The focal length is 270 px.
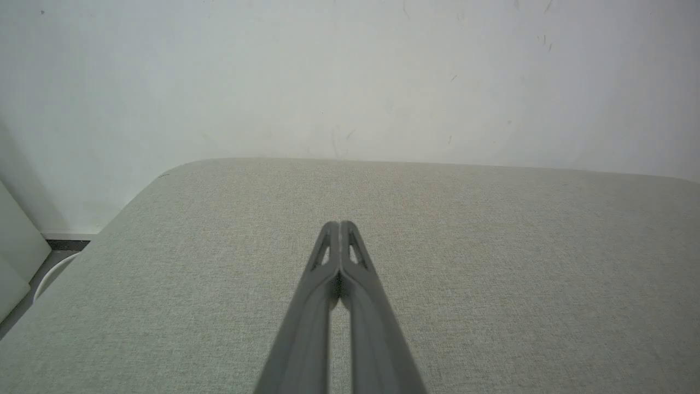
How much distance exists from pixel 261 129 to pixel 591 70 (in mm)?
725

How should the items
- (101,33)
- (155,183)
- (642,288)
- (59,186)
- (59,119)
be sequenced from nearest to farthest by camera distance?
(642,288) < (155,183) < (101,33) < (59,119) < (59,186)

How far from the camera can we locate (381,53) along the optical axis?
521 millimetres

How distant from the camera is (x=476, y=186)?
0.367 metres

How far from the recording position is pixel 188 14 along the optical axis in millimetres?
470

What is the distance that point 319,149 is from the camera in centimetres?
62.1

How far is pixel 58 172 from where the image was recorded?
24.68 inches

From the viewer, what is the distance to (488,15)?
0.490 meters

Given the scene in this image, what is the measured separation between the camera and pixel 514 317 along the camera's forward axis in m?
0.209

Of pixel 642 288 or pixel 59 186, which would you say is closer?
pixel 642 288

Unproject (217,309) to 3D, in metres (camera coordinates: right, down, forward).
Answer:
(-0.102, 0.094, 0.206)

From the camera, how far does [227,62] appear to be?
1.698ft

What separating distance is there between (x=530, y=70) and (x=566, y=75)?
0.085 m

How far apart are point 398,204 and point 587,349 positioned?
211 millimetres

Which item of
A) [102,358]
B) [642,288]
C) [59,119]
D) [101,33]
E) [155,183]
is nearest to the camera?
[102,358]

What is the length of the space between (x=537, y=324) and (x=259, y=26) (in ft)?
1.928

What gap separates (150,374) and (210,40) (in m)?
0.535

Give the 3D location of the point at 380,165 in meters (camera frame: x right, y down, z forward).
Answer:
(0.051, -0.037, 0.425)

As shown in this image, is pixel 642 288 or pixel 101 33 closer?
pixel 642 288

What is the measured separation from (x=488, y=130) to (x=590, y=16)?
0.280 meters

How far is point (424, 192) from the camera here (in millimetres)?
355

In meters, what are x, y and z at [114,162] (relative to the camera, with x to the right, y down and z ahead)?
(-0.560, -0.063, 0.622)

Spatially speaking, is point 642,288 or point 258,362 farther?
point 642,288
